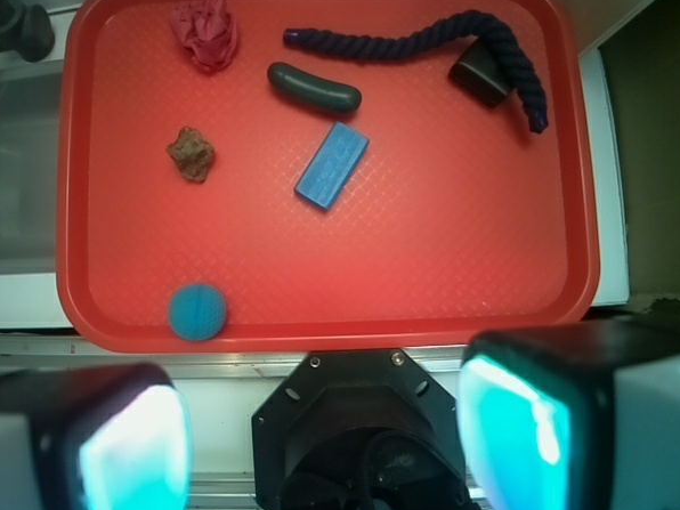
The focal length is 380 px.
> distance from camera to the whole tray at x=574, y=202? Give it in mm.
~294 millimeters.
